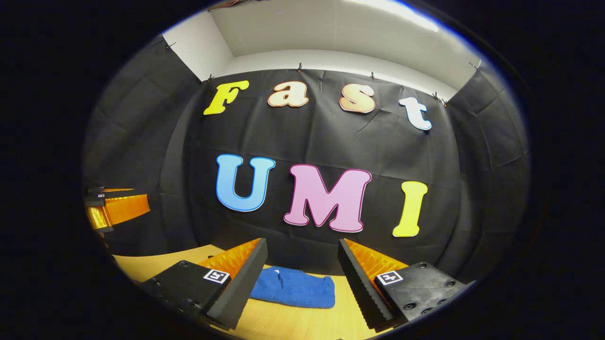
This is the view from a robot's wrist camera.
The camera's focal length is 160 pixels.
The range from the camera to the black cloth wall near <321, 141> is 67 cm.
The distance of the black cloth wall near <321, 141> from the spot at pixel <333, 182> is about 22 cm.
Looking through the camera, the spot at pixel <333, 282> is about 53 cm away.
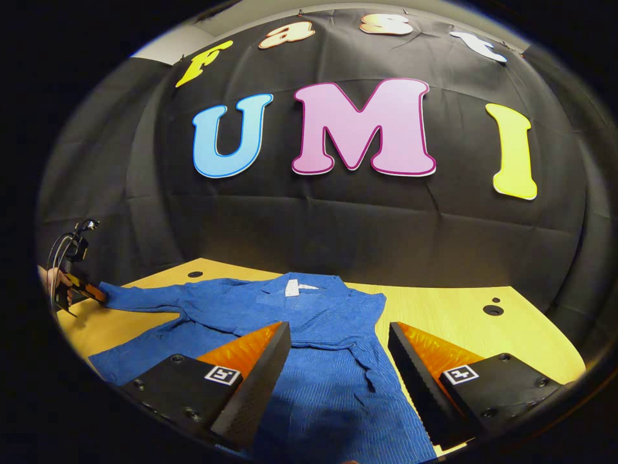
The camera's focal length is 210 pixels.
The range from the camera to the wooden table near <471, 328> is 26 cm.
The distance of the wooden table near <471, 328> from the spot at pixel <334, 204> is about 44 cm.
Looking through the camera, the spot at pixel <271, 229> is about 59 cm away.
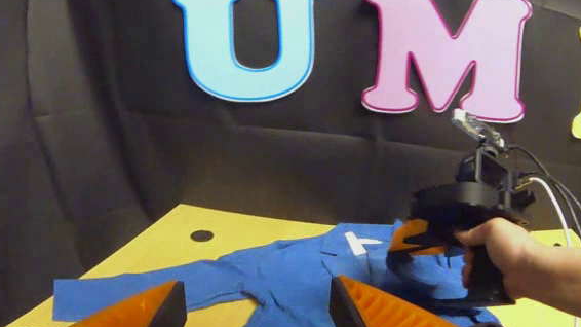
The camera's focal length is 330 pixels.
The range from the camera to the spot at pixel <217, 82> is 69 cm.
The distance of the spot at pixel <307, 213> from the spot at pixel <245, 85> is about 38 cm.
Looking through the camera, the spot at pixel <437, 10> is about 54 cm away.
